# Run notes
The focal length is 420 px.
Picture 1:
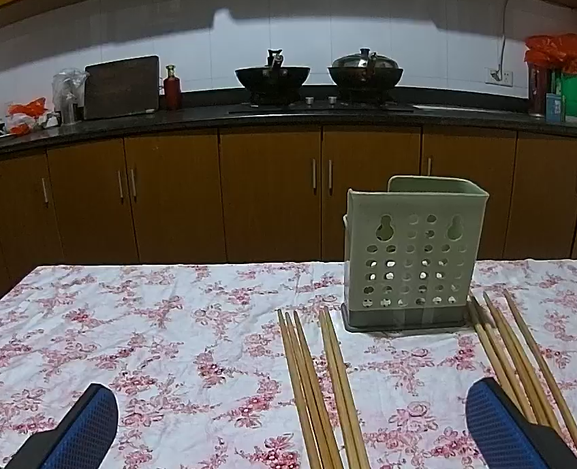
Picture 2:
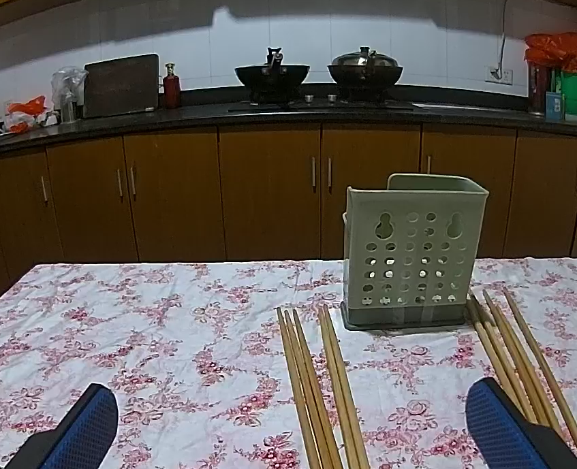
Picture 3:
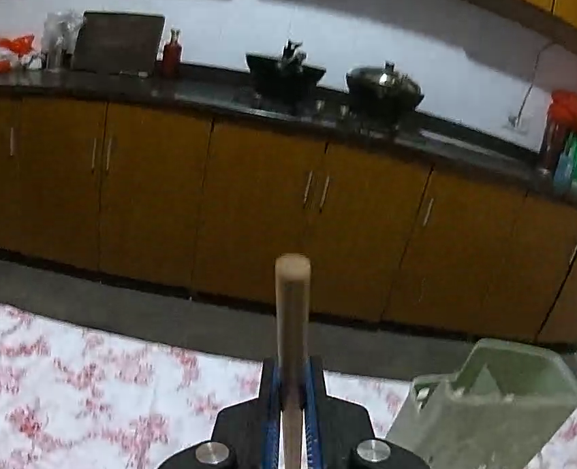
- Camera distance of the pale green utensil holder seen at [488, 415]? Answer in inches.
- Looks like 9.4in.
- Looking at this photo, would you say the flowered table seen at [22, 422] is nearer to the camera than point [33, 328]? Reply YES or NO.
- YES
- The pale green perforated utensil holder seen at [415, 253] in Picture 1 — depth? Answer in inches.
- The camera is 15.1in from the pale green perforated utensil holder seen at [415, 253] in Picture 1.
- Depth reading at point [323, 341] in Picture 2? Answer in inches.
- I'd estimate 15.5in.
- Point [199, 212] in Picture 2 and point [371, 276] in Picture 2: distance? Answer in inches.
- Around 51.7in.
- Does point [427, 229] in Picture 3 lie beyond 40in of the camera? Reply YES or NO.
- YES
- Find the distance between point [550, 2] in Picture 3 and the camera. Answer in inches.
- 51.8in.
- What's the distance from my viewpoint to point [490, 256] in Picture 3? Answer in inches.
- Its depth is about 60.4in.
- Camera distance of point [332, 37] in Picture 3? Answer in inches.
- 68.7in from the camera.
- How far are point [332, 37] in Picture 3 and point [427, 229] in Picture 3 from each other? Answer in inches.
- ~37.8in
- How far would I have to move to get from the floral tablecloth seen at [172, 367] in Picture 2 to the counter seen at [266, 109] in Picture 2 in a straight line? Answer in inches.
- Around 54.6in.
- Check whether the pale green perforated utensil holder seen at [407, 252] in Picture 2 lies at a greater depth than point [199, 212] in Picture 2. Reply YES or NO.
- NO
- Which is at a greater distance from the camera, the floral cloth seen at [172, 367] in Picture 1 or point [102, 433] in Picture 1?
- My answer is the floral cloth seen at [172, 367] in Picture 1.
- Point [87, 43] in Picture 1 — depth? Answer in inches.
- About 75.6in from the camera.
